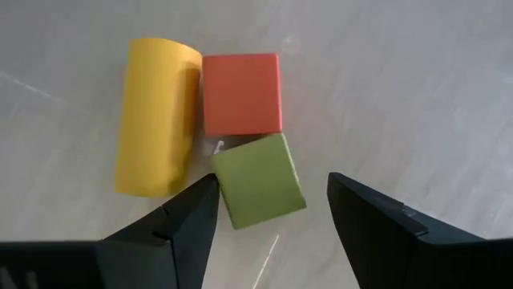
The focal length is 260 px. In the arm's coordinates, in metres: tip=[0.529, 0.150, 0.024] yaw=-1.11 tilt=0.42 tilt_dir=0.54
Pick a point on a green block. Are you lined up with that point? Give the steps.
Green block: at (258, 180)
Where the gripper would land: (280, 186)
Offset right in the picture ~ -0.008 m
Offset up in the picture ~ 0.004 m
Picture right, in the arm's axes = (cos(yaw), sin(yaw)) = (cos(-1.11), sin(-1.11)) = (0.445, -0.896)
Picture up, in the arm's axes = (-sin(yaw), cos(yaw)) = (0.896, 0.445)
Move = offset right * picture right + offset up * picture up = -0.008 * (0.445, -0.896) + 0.004 * (0.896, 0.445) = (0.000, 0.009) m
New position = tip + move = (0.529, 0.150) + (0.000, 0.009) = (0.529, 0.159) m
Distance to move = sqrt(0.000**2 + 0.009**2) = 0.009 m
Lined up (within 0.02 m)? 0.009 < 0.02, so yes
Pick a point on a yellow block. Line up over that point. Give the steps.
Yellow block: at (156, 117)
Where the gripper would land: (280, 186)
Offset right in the picture ~ -0.047 m
Offset up in the picture ~ 0.027 m
Picture right, in the arm's axes = (cos(yaw), sin(yaw)) = (cos(-1.11), sin(-1.11)) = (0.445, -0.896)
Picture up, in the arm's axes = (-sin(yaw), cos(yaw)) = (0.896, 0.445)
Move = offset right * picture right + offset up * picture up = -0.047 * (0.445, -0.896) + 0.027 * (0.896, 0.445) = (0.003, 0.054) m
New position = tip + move = (0.529, 0.150) + (0.003, 0.054) = (0.532, 0.204) m
Distance to move = sqrt(0.003**2 + 0.054**2) = 0.054 m
Already lined up (within 0.02 m)? 0.054 >= 0.02, so no
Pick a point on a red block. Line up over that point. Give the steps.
Red block: at (240, 92)
Where the gripper would land: (280, 186)
Offset right in the picture ~ -0.015 m
Offset up in the picture ~ 0.035 m
Picture right, in the arm's axes = (cos(yaw), sin(yaw)) = (cos(-1.11), sin(-1.11)) = (0.445, -0.896)
Picture up, in the arm's axes = (-sin(yaw), cos(yaw)) = (0.896, 0.445)
Move = offset right * picture right + offset up * picture up = -0.015 * (0.445, -0.896) + 0.035 * (0.896, 0.445) = (0.025, 0.029) m
New position = tip + move = (0.529, 0.150) + (0.025, 0.029) = (0.554, 0.179) m
Distance to move = sqrt(0.025**2 + 0.029**2) = 0.038 m
Already lined up (within 0.02 m)? 0.038 >= 0.02, so no
